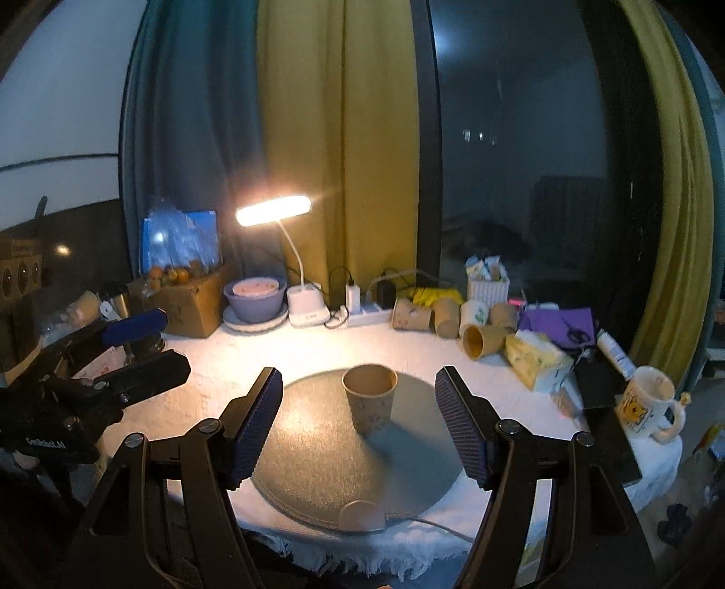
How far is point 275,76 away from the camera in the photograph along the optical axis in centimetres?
46.8

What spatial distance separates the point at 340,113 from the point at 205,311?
0.56 metres

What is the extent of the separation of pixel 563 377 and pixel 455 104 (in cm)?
69.9

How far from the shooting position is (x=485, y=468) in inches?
2.47

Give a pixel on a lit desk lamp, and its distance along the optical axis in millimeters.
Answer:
(306,306), 698 millimeters

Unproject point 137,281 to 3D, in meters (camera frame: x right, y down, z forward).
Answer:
(-0.540, -0.036, 0.519)

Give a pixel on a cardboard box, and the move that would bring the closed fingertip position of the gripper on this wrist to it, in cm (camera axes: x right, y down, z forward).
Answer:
(186, 298), offset (-39.3, -3.0, 41.2)

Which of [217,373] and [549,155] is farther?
[549,155]

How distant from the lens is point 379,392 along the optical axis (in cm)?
37.7

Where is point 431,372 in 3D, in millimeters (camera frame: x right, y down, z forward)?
(131, 140, 487)

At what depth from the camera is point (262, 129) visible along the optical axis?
1.755 ft

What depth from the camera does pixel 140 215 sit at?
1.856 feet

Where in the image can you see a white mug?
(648, 403)

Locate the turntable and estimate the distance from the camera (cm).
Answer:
(316, 471), 29.2 cm

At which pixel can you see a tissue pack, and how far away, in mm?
[536,359], 396 mm

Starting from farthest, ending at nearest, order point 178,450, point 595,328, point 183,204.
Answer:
1. point 183,204
2. point 595,328
3. point 178,450

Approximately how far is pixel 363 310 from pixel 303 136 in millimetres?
439

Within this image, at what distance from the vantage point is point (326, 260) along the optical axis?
686 millimetres

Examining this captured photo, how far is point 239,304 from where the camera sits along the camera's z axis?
0.62 m

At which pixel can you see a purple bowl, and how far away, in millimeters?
[257, 302], 619 millimeters

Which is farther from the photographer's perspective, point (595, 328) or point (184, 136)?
point (184, 136)

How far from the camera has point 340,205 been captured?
2.147ft

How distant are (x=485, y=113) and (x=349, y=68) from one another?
0.39 metres
